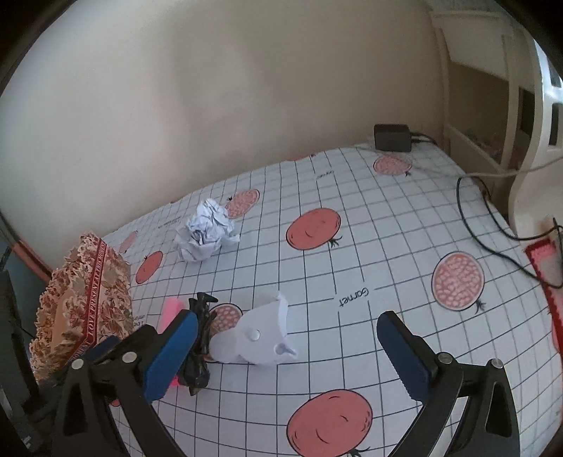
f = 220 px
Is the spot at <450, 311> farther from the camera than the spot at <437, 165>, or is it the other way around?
spot at <437, 165>
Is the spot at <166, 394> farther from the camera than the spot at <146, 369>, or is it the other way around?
spot at <166, 394>
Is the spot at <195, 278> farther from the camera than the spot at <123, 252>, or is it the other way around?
spot at <123, 252>
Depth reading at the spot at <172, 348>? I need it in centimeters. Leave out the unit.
7.4
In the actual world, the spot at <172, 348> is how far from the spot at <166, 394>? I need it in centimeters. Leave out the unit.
18.4
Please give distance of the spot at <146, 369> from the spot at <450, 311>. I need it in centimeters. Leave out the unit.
22.2
